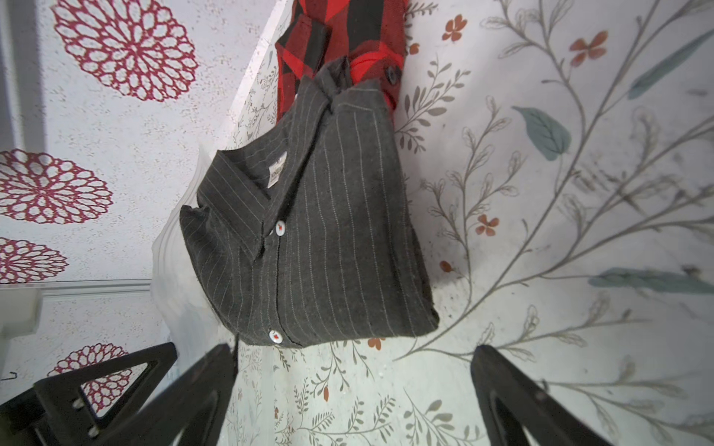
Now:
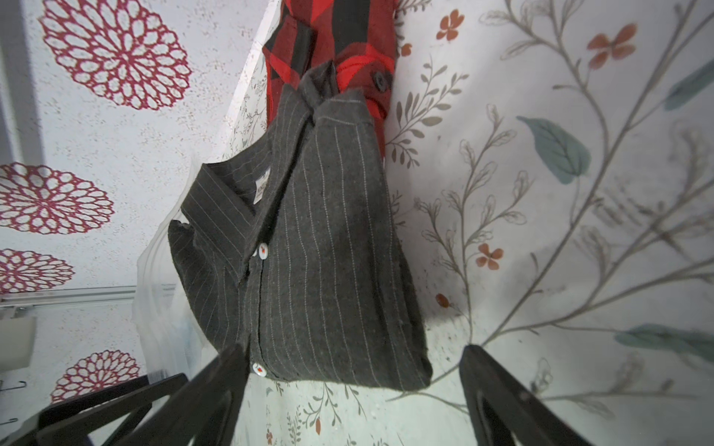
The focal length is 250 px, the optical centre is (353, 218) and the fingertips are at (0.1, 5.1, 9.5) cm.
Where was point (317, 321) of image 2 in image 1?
[337, 281]
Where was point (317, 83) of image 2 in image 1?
[334, 75]
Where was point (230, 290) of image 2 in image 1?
[244, 267]
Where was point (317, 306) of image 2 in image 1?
[337, 269]
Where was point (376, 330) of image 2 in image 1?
[391, 285]
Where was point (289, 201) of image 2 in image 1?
[310, 179]
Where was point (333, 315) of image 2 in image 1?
[351, 275]
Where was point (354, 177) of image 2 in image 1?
[371, 156]
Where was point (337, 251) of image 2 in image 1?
[355, 220]
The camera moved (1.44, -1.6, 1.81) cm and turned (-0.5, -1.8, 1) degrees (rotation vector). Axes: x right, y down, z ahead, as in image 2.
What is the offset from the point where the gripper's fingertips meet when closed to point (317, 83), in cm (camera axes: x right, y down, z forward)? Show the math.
Match in image 1: (334, 75)
Lens distortion: small
Corrected for the turn = (334, 75) rotated by (0.5, 1.8, -1) degrees = (339, 73)
Parallax in x = 339 - 317 = 22 px
Pixels from centre = 339 - 353 = -14 px
Depth = (focal length * move right - pixels from centre * move ahead) / parallax = (250 * 1.44 - (-14) * 1.81) / 22 = (360 - (-25.34)) / 22 = 385.34 / 22 = 17.5 cm
Right of the camera ~ -2.6 cm
Down from the camera ~ -8.9 cm
Offset = (right, down, depth) - fingertips = (-2.6, -8.9, 17.5) - (0.1, 5.1, 9.5) = (-2.7, -14.0, 8.0) cm
Would the fingertips close on that exact spot? no
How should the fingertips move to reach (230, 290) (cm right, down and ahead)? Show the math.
Match in image 1: (244, 267)
Lens distortion: small
Corrected for the turn = (244, 267) rotated by (0.5, 1.8, -1) degrees = (254, 266)
Parallax in x = 254 - 230 = 24 px
Pixels from centre = 254 - 353 = -99 px
Depth = (focal length * move right - pixels from centre * move ahead) / parallax = (250 * 1.44 - (-99) * 1.81) / 24 = (360 - (-179.19)) / 24 = 539.19 / 24 = 22.5 cm
Right of the camera ~ -11.1 cm
Down from the camera ~ 6.0 cm
Offset = (right, down, depth) - fingertips = (-11.1, 6.0, 22.5) - (0.1, 5.1, 9.5) = (-11.2, 0.9, 13.0) cm
Would the fingertips close on that exact spot? no
